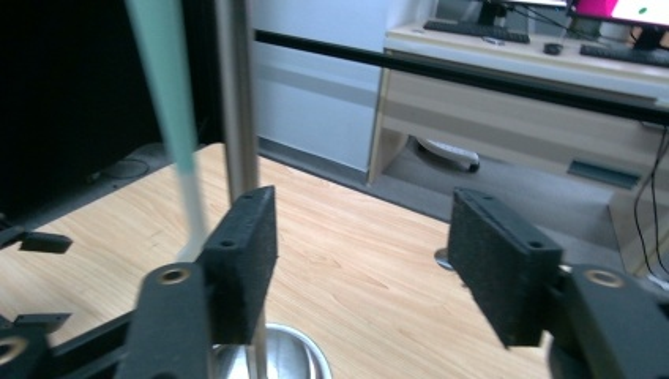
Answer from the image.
depth of the point at (390, 212)
I need it in meters. A rough figure will do.
=> About 0.6 m
What's nearer the camera in this picture, the point at (52, 65) or the pole located at (237, 101)?
=> The pole located at (237, 101)
How far into the scene is the point at (98, 308), counting from the camera, in meters? A rough figure will do.
=> About 0.4 m
Looking at this photo, what's the depth of the point at (125, 60), in meters? A rough figure will do.
=> About 1.5 m
What's the z-distance of the point at (482, 130) from the camera, in meters? A rough figure will do.
=> About 1.4 m
Could you estimate how far the point at (583, 45) is from the camera, in meters? A rough figure will do.
=> About 1.4 m
How far off is the point at (655, 217) from whoever took this picture, in meters? A rough figure will do.
=> About 1.2 m
how far the pole located at (237, 101) from the point at (98, 308)
I need it in meters. A rough figure will do.
=> About 0.4 m
